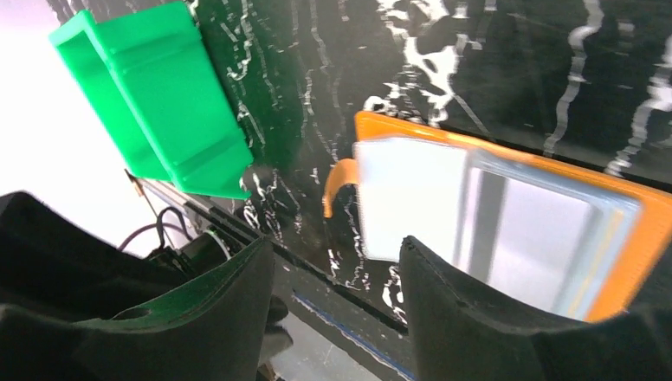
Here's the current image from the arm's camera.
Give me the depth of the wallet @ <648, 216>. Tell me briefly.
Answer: Close to 14.8 centimeters.
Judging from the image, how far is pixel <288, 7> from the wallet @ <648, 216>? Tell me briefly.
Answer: Roughly 21.3 centimeters in a straight line.
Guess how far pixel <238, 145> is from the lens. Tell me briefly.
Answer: Depth: 34.8 centimeters.
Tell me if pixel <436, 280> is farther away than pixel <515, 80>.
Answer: Nope
